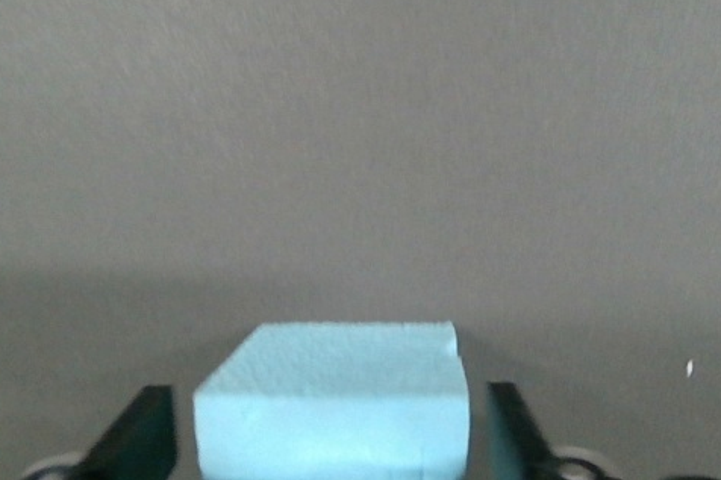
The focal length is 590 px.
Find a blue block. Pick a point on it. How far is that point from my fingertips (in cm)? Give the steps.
Where the fingertips would meet: pixel (332, 426), depth ≈ 16.4 cm
Blue block: pixel (332, 426), depth ≈ 12.9 cm
Forward = object depth − fingertip depth = 12.9 − 16.4 = -3.5 cm
Right of the fingertips ≈ 0.2 cm
Down from the fingertips ≈ -1.4 cm
Distance = √(forward² + right² + down²) = √((-3.5)² + 0.2² + (-1.4)²) = 3.8 cm
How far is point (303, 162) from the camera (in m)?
0.174
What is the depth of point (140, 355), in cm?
18.2
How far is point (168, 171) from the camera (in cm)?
17.8
